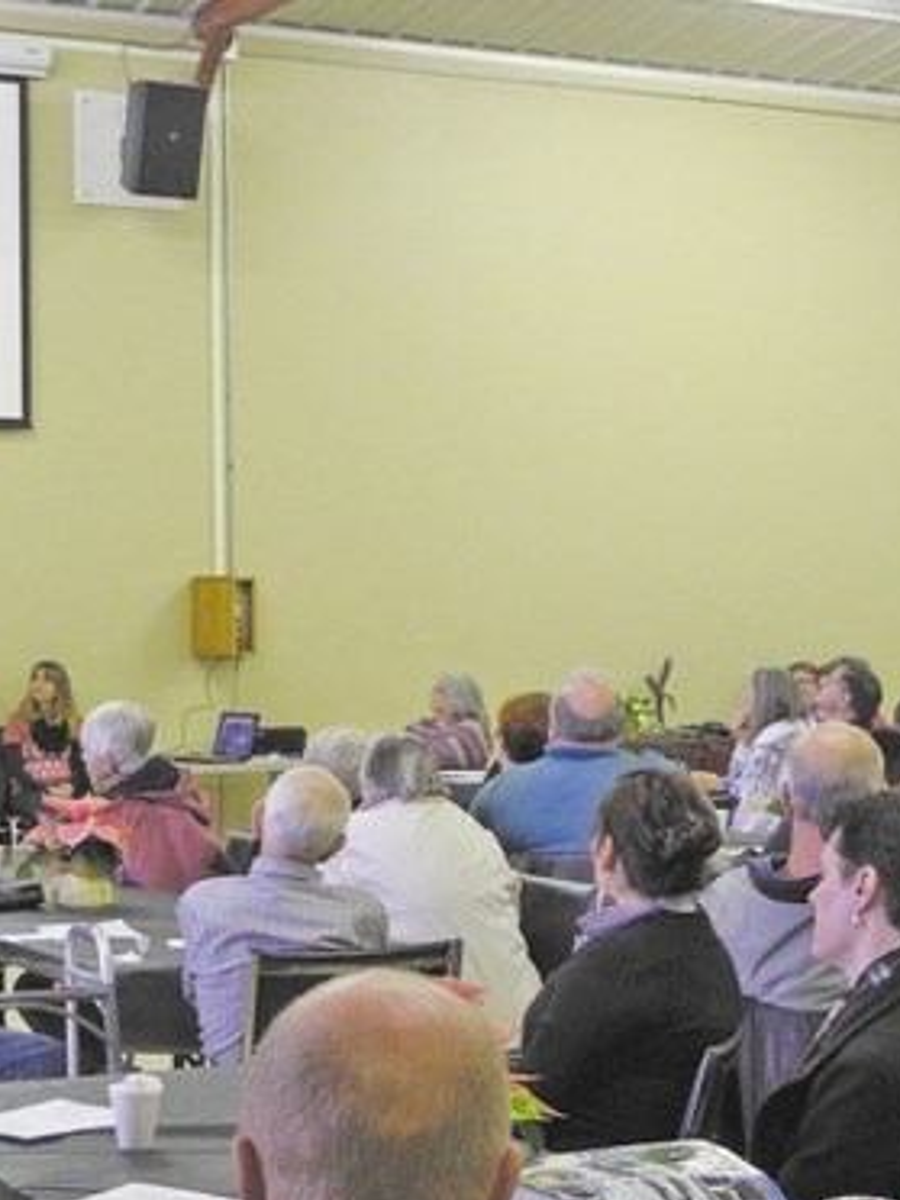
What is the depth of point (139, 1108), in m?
3.566
